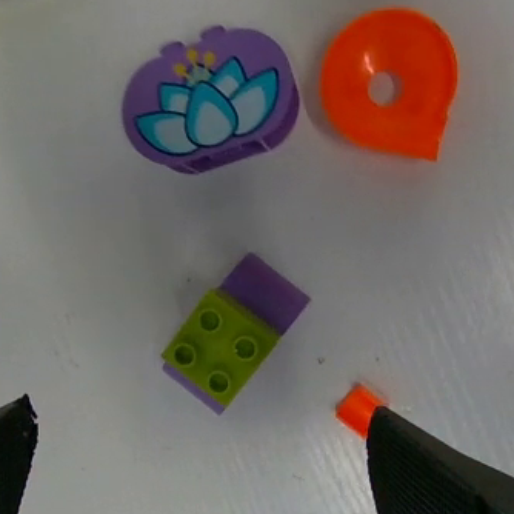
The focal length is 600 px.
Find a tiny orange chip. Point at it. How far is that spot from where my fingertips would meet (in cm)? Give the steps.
Where the fingertips would meet: at (196, 418), depth ≈ 14.9 cm
Tiny orange chip: at (357, 410), depth ≈ 24.4 cm
Ahead = object depth - fingertip depth = 24.4 - 14.9 = 9.5 cm
Right of the fingertips ≈ 6.1 cm
Down from the fingertips ≈ 0.8 cm
Distance = √(ahead² + right² + down²) = √(9.5² + 6.1² + 0.8²) = 11.3 cm
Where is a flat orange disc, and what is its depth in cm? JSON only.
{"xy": [391, 82], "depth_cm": 21.2}
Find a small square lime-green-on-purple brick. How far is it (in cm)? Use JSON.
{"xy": [234, 333], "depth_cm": 22.5}
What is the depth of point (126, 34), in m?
0.236
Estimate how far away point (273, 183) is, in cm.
23.6
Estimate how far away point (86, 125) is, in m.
0.246
